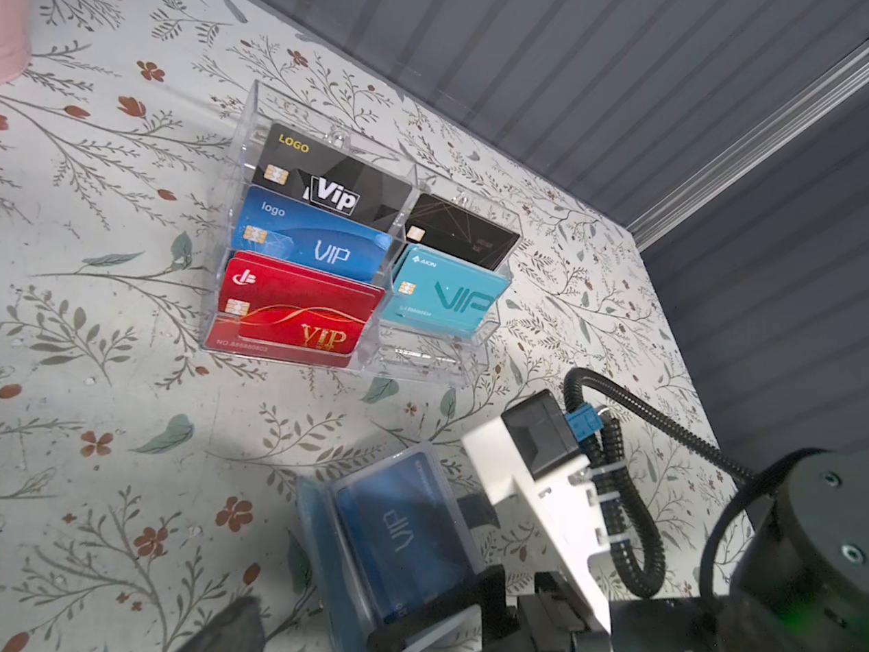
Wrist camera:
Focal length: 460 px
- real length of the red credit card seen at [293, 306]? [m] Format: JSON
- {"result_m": 0.084}
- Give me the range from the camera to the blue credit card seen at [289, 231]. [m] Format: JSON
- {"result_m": 0.265}
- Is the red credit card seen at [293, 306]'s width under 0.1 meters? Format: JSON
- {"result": true}
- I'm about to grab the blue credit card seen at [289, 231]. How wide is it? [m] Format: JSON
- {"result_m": 0.034}
